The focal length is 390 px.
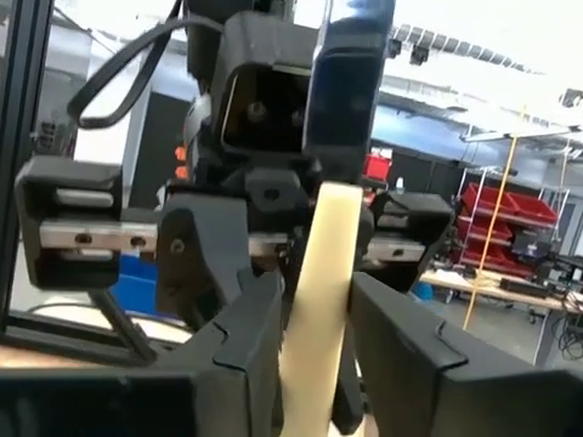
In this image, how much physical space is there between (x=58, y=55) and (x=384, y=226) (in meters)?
5.111

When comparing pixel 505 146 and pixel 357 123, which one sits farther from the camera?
pixel 505 146

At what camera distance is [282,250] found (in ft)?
0.571

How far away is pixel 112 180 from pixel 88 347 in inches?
19.71

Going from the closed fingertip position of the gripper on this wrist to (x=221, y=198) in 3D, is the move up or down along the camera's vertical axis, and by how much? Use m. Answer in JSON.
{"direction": "up", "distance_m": 0.028}

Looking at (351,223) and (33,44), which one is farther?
(33,44)

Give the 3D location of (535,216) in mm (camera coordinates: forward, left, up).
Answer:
(4446, -2686, 21)

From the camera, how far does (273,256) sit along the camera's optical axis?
17.5cm

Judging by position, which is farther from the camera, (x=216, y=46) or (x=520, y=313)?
(x=520, y=313)

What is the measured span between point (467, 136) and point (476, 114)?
271 millimetres

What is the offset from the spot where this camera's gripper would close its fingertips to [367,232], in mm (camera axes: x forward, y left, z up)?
(53, -25, 14)

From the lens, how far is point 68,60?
425.1 cm

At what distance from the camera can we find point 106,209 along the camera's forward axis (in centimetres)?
15.3

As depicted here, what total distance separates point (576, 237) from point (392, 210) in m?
5.606

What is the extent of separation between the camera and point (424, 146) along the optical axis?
4.758 metres

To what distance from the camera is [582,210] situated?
186.80 inches

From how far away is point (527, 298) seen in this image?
2.331 m

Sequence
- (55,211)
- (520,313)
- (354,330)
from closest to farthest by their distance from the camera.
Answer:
(354,330) < (55,211) < (520,313)

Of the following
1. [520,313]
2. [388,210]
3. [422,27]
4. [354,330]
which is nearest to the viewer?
[354,330]

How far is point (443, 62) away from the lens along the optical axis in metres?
4.350

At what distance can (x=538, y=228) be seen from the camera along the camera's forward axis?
4.411 m

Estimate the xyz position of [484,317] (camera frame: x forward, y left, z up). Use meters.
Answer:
(4.224, -2.027, -1.046)

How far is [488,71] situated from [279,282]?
16.358ft

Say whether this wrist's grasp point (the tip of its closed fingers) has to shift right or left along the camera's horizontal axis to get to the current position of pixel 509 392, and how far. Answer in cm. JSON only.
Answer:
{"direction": "right", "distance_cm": 1.8}

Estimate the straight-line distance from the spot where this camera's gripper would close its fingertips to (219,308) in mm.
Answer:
38

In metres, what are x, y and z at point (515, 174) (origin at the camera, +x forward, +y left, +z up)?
(4.898, -2.723, 0.541)

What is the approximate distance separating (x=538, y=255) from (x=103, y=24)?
526.1 centimetres
